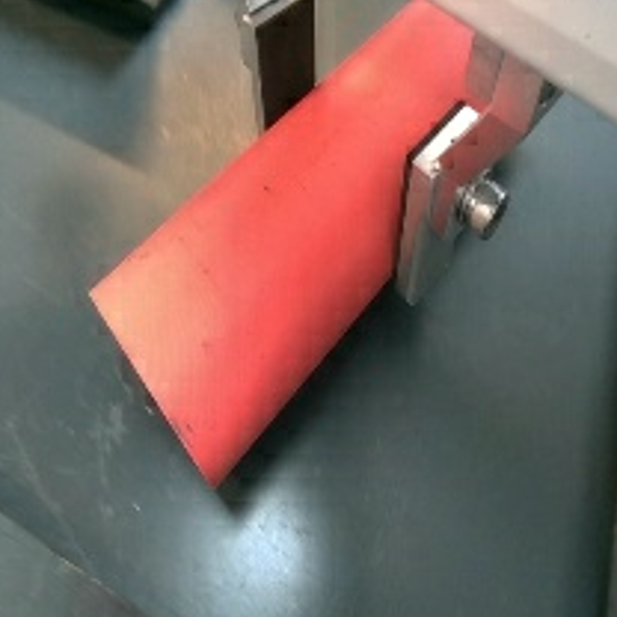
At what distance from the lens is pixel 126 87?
0.193 metres

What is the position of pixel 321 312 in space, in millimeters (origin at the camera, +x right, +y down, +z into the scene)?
(4, 1, 132)

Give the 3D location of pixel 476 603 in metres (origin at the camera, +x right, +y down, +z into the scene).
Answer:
(0.044, 0.058, 0.121)

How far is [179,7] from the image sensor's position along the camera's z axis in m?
0.211

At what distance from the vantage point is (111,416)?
0.142 m

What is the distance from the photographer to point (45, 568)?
0.377 ft

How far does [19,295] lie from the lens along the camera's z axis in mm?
158

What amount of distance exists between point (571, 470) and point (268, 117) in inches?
5.08

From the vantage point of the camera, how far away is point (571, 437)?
5.32 inches

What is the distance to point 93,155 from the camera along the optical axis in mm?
180

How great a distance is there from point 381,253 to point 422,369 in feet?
0.100

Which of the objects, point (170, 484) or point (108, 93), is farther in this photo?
point (108, 93)

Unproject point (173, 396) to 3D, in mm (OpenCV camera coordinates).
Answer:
(-33, 16, 114)

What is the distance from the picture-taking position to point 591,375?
14.2 cm

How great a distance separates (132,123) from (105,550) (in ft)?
0.395

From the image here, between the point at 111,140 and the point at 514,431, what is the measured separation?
0.165 m

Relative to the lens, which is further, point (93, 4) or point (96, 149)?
point (93, 4)

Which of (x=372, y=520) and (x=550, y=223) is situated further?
(x=550, y=223)

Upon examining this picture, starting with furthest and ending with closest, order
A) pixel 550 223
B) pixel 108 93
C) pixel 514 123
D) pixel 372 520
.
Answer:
1. pixel 108 93
2. pixel 550 223
3. pixel 372 520
4. pixel 514 123

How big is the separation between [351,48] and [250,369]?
0.422 feet

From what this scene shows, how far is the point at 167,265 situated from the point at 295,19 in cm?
7.4

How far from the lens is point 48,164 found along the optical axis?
0.585 feet

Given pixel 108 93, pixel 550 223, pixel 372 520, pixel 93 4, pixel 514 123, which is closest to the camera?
pixel 514 123
